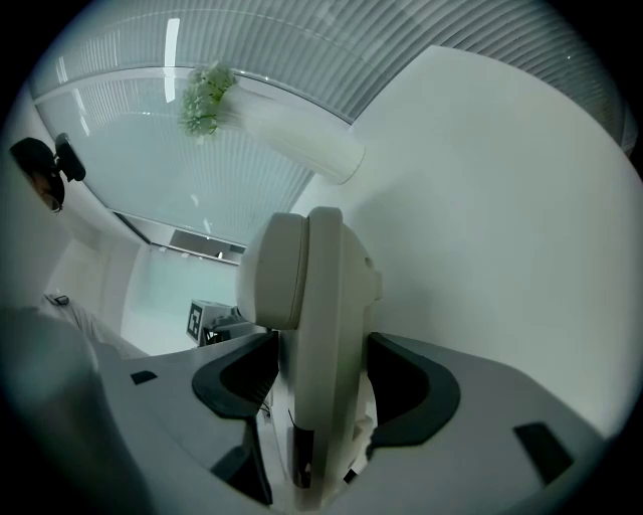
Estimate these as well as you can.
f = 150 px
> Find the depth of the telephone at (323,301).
about 6.1 centimetres
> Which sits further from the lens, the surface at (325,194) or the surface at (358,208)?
the surface at (325,194)
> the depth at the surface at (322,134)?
about 16.7 centimetres
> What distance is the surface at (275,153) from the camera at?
about 39.0 centimetres
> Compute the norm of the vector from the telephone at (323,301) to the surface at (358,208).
about 17.3 centimetres
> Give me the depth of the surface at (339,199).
about 26.3 centimetres
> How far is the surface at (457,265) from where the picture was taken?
about 8.3 centimetres
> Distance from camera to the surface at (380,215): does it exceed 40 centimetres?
no
